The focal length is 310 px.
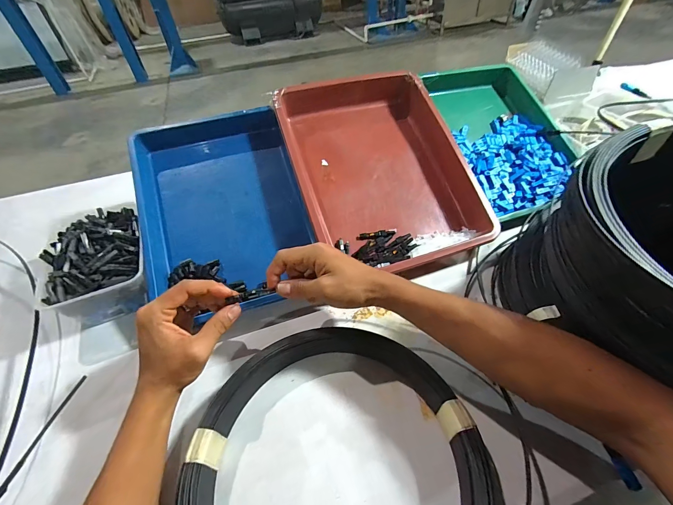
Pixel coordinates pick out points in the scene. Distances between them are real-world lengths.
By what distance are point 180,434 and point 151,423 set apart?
0.07 m

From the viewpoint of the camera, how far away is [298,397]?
1.155 feet

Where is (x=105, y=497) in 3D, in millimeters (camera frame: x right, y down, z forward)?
(-178, 188, 240)

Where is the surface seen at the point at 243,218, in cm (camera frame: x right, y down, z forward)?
(-14.4, -5.2, 48.3)

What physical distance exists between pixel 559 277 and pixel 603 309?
1.98 inches

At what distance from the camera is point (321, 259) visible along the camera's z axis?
13.09 inches

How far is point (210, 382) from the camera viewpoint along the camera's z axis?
0.37 meters

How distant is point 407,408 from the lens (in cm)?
33.9

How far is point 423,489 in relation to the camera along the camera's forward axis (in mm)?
290

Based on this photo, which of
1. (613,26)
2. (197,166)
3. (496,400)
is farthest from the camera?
(613,26)

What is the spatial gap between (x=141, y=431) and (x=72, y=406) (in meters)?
0.15

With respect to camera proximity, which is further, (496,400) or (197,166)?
(197,166)

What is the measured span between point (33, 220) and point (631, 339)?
2.904 feet

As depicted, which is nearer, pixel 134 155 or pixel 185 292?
pixel 185 292

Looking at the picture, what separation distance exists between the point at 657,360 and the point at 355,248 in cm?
33.6

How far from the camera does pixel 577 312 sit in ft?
0.91

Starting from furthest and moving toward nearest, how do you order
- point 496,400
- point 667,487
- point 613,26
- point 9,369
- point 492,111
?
point 613,26 > point 492,111 > point 9,369 > point 496,400 > point 667,487

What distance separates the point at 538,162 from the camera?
551 millimetres

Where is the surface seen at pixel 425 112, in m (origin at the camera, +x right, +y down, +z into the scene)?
(0.155, -0.245, 0.548)

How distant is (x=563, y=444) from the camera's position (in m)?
0.31

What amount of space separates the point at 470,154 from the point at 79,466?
2.255 ft

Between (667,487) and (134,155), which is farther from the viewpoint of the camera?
(134,155)

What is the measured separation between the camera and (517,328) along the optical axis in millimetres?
268
